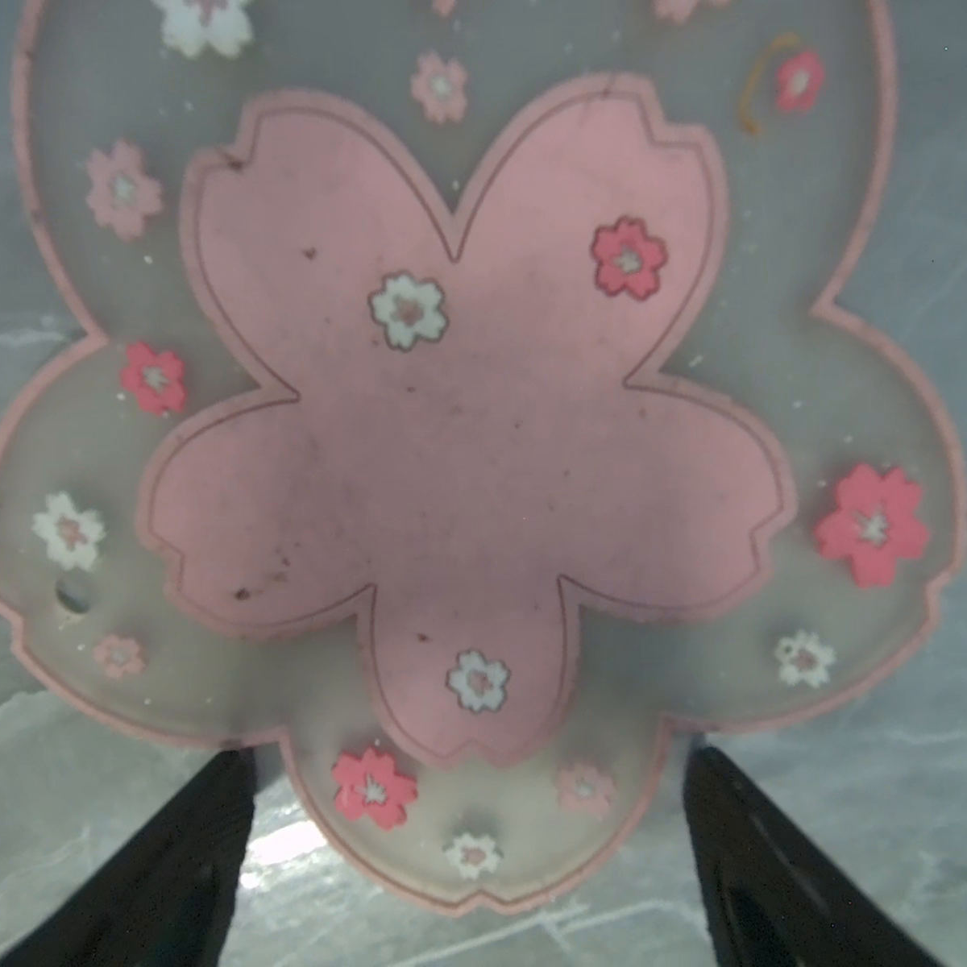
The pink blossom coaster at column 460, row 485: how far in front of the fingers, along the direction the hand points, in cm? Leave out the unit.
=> 1.4
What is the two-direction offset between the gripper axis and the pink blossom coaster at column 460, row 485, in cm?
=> 0.0 right; 4.7 up
